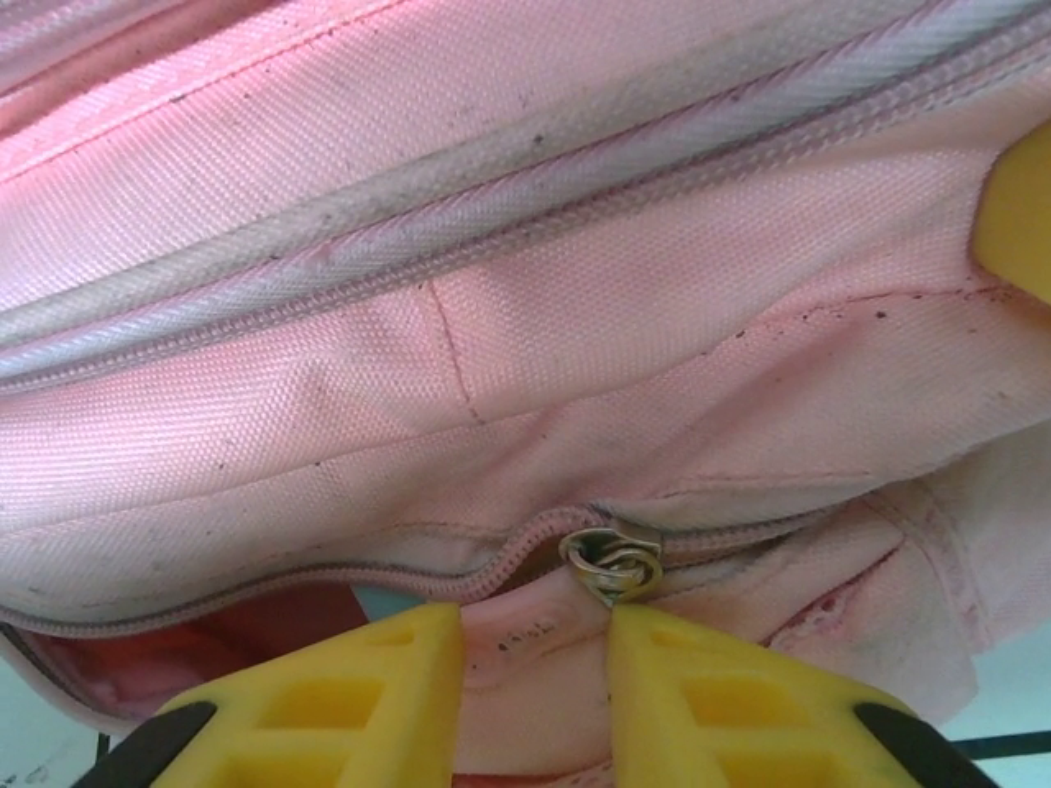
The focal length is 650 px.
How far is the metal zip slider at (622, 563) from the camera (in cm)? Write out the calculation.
Actual size ≈ 1.2 cm
Edge pixels: (594, 527), (645, 592)
Size in the image = √((645 − 594)² + (592 − 527)²) = 83 px
Distance from the camera = focal length × actual size ÷ size in the image = 650 × 1.2 ÷ 83 = 9.4 cm
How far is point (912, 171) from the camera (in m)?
0.068
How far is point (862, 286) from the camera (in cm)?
8.0
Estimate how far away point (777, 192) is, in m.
0.069
